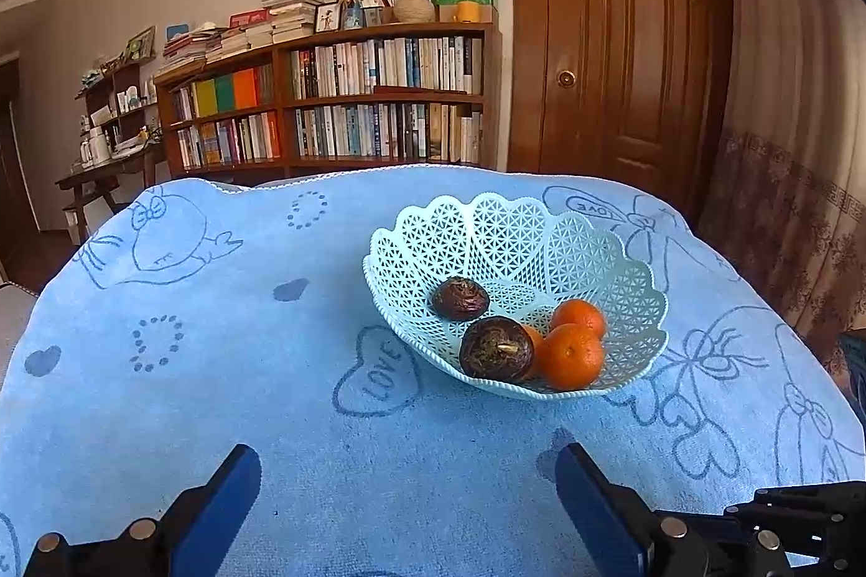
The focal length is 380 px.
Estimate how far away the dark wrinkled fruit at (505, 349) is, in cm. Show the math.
Physical size: about 4.1 cm
Endpoints: (462, 343), (534, 353)
Size in pixels = sqrt((534 - 462)^2 + (353 - 343)^2) = 73 px
Depth = focal length * physical size / size in pixels = 380 * 4.1 / 73 = 21.3 cm
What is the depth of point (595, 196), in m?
0.48
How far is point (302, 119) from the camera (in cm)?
133.2
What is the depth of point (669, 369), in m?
0.24
